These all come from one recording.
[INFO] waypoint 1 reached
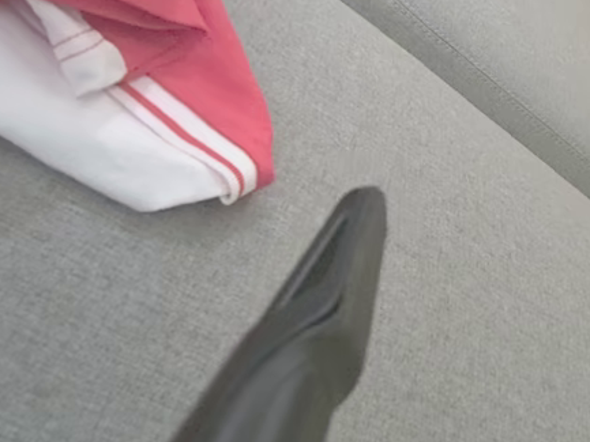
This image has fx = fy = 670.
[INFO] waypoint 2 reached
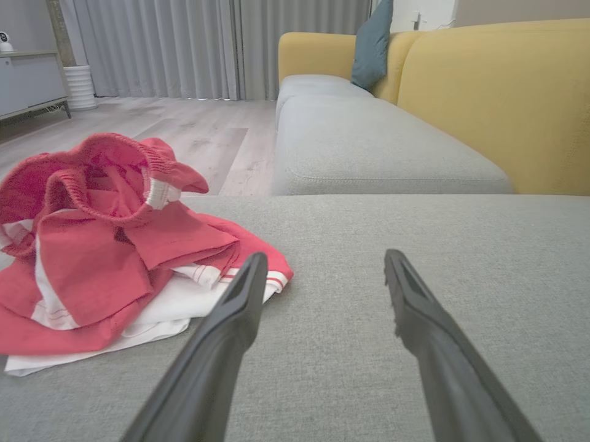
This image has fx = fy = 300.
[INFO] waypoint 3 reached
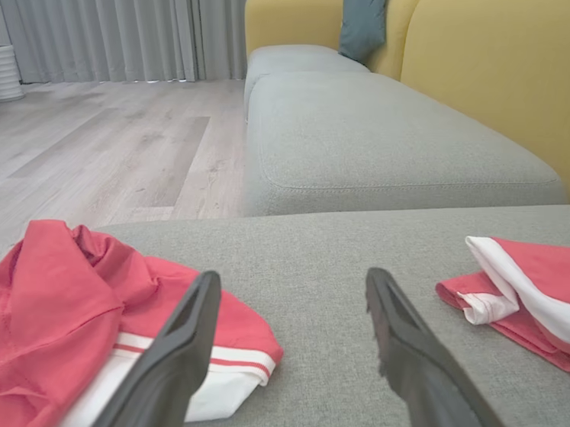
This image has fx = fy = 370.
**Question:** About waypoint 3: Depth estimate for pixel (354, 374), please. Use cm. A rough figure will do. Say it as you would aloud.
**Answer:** Twenty-three centimetres.

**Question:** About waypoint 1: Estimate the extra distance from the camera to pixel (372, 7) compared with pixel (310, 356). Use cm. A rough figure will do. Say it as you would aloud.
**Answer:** Fifty-three centimetres.

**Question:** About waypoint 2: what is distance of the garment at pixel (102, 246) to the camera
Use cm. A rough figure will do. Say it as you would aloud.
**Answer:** Twenty-three centimetres.

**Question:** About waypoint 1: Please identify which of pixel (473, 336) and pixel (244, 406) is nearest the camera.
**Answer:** Pixel (244, 406).

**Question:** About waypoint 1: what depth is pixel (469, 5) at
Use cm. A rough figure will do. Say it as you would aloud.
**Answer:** Sixty-five centimetres.

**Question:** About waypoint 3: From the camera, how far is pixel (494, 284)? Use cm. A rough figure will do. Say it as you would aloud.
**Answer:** Twenty-seven centimetres.

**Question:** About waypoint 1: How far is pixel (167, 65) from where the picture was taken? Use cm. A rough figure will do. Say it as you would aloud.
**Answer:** Twenty-seven centimetres.

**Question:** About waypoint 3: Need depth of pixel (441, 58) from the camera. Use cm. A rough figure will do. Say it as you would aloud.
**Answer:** One hundred twenty-two centimetres.

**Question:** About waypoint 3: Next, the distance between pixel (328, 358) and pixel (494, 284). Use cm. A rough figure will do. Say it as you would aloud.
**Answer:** Fourteen centimetres.

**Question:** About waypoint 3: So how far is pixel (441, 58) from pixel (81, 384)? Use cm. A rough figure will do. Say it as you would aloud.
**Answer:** One hundred thirty-three centimetres.

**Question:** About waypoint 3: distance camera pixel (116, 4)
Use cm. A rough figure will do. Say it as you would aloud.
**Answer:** Three hundred thirty-four centimetres.

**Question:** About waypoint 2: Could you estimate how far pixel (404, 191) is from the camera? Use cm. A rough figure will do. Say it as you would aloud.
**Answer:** Sixty-five centimetres.

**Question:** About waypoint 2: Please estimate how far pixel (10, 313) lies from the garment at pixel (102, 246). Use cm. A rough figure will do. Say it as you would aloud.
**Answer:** Ten centimetres.

